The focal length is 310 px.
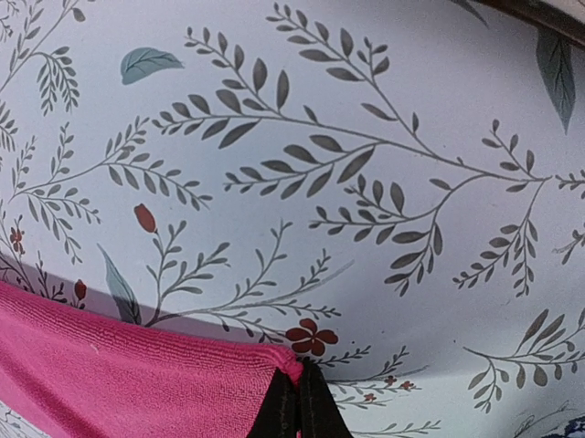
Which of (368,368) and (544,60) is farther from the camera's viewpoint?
(368,368)

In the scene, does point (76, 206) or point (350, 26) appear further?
point (76, 206)

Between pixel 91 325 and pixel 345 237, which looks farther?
pixel 91 325

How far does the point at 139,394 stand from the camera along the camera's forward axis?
0.11 metres

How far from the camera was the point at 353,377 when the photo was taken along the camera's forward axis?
9.2 centimetres

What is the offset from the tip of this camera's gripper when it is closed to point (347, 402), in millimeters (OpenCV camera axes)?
(18, 13, 2)

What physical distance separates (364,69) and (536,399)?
139 mm

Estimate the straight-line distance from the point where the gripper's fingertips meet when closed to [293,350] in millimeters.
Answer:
10

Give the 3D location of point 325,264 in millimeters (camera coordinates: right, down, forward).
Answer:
(9, 13, 85)

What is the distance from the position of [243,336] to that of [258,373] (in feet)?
0.05

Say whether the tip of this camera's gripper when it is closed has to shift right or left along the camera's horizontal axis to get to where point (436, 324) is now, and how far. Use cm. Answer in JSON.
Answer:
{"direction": "right", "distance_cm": 4.2}

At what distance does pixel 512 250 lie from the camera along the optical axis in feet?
0.25

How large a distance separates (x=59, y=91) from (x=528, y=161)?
0.511 feet

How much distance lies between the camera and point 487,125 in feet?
0.23

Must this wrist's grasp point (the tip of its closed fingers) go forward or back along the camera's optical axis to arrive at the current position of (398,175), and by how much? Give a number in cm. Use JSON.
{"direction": "back", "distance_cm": 1.7}

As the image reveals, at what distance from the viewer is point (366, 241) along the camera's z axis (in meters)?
0.08

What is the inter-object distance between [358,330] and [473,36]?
0.298 ft

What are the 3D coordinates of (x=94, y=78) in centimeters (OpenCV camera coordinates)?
(-6.7, -4.6, 8.3)

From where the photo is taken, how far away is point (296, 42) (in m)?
0.07

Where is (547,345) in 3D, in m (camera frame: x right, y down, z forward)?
(0.091, 0.046, 0.079)

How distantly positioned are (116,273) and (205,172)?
0.05 meters

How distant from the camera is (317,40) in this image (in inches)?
2.83

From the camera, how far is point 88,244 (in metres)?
0.10

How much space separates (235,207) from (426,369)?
8.0 centimetres

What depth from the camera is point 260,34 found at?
73 millimetres
